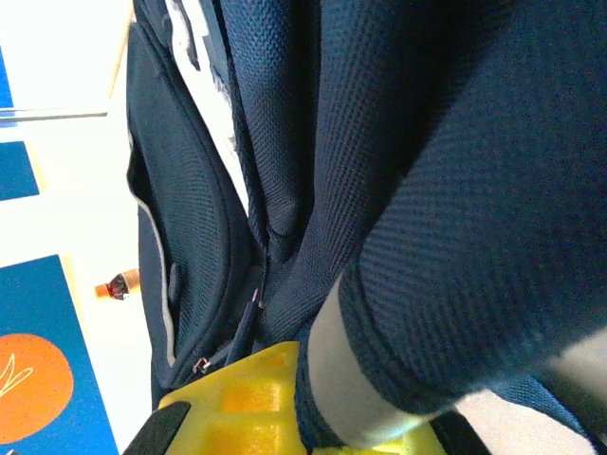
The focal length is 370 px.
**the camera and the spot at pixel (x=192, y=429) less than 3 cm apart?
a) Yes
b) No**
b

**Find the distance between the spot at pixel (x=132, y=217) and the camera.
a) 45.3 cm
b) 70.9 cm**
b

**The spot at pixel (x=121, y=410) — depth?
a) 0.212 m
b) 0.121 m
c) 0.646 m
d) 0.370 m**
c

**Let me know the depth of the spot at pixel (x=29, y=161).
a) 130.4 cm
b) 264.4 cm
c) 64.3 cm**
c

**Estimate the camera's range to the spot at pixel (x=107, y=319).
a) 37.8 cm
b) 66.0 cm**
b

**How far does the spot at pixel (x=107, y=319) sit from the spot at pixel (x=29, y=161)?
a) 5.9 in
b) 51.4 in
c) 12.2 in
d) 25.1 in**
c

